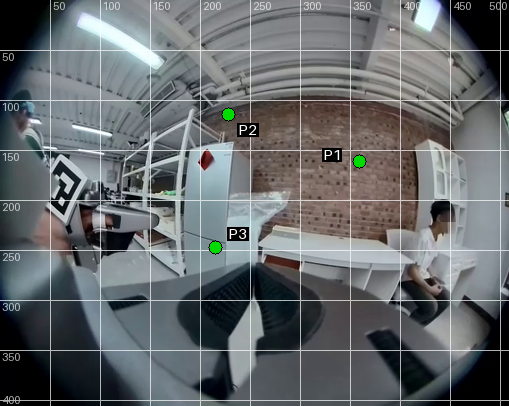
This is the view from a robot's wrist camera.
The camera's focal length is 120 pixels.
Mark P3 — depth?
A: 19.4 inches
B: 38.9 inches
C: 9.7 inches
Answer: B
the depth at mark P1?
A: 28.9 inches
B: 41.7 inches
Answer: B
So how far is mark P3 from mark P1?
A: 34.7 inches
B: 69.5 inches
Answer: B
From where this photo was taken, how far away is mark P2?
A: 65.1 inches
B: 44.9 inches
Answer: A
